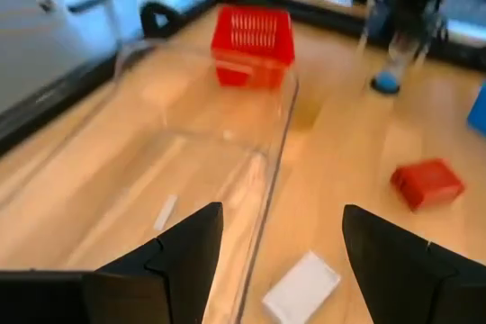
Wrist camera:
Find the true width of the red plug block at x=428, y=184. A grasp on the red plug block at x=428, y=184 requires a jaw opening of about 2.3 inches.
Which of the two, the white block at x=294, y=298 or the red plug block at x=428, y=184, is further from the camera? Comparing the white block at x=294, y=298 with the red plug block at x=428, y=184, the object at greater depth is the red plug block.
